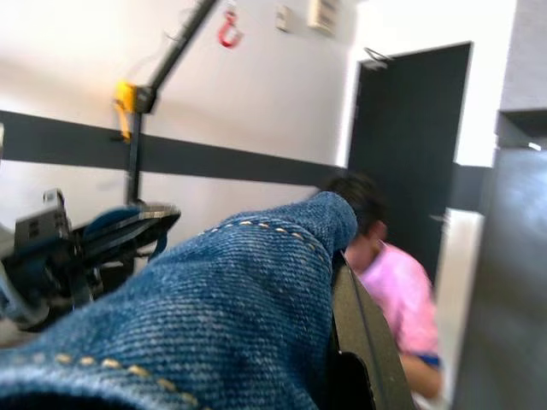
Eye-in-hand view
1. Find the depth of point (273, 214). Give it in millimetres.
83 millimetres.
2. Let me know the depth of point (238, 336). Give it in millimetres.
58 millimetres.
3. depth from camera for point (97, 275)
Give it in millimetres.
262 millimetres.
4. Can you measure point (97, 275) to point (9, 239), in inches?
2.4 inches.
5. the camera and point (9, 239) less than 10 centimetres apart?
No.
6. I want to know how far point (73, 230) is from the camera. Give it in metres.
0.255 metres.
